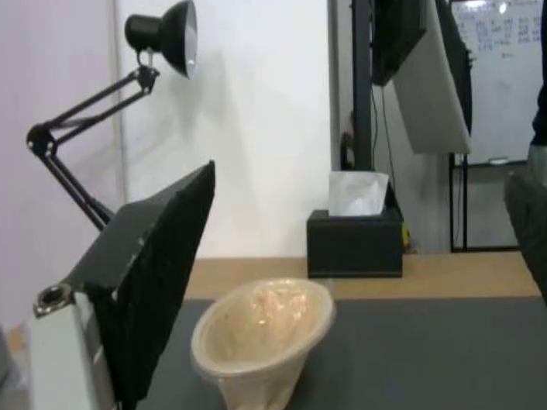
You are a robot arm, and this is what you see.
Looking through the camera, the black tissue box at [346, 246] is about 78 centimeters away.
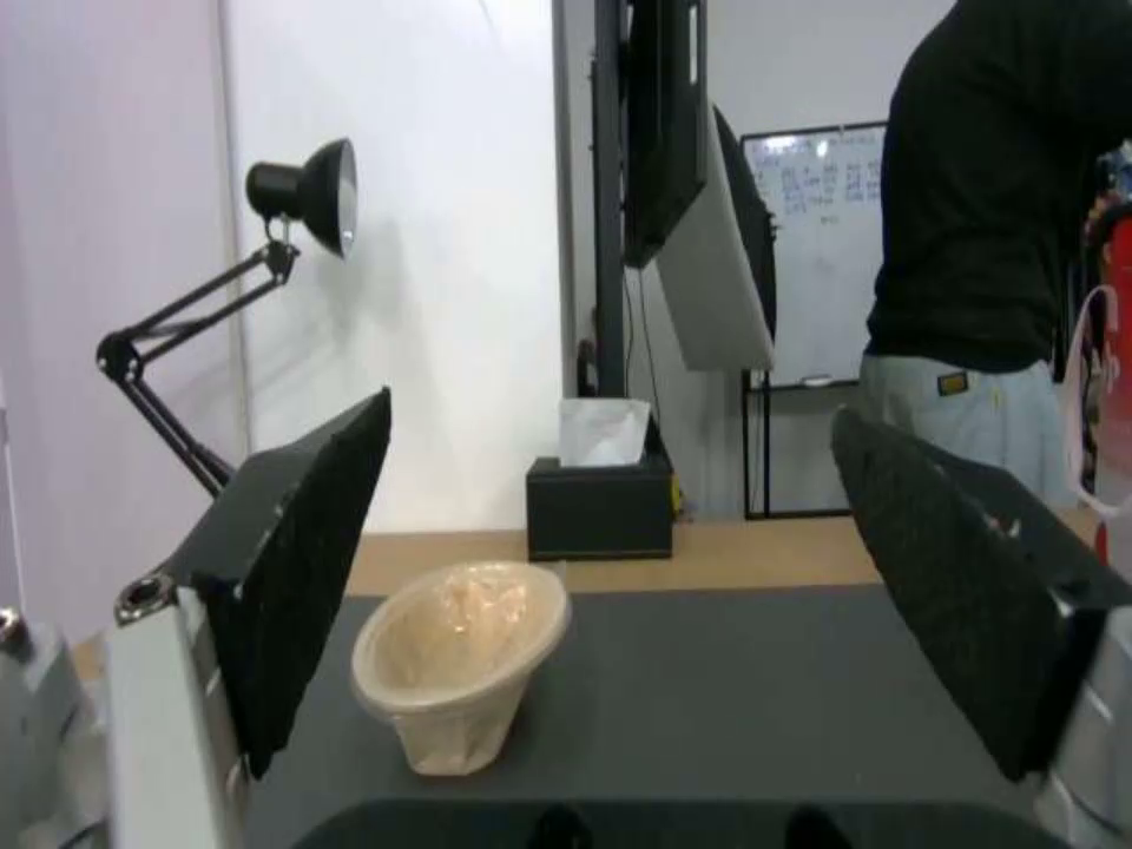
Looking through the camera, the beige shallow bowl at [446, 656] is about 49 centimeters away.
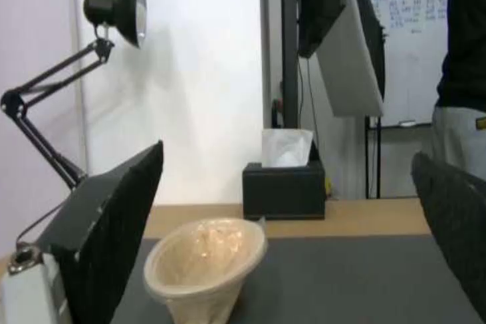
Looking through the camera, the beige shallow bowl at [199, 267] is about 49 centimeters away.
